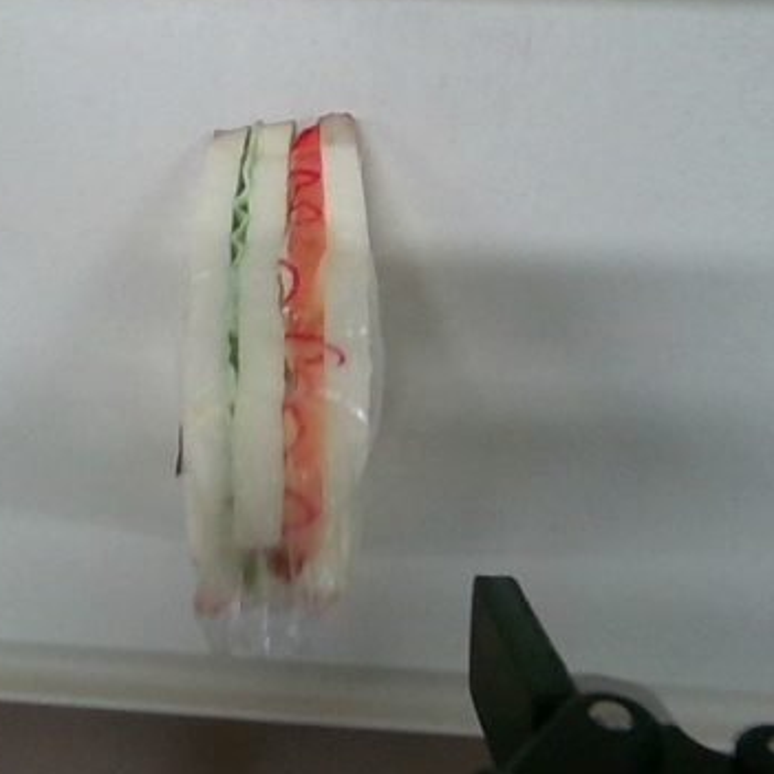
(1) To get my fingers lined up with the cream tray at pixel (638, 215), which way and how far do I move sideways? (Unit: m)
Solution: Right 0.125 m
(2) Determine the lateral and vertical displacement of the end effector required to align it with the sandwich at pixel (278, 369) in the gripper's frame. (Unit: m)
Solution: Right 0.010 m; up 0.030 m
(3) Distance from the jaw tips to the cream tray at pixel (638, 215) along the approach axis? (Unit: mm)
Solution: 122 mm
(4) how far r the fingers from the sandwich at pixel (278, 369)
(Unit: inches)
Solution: 2.4 in
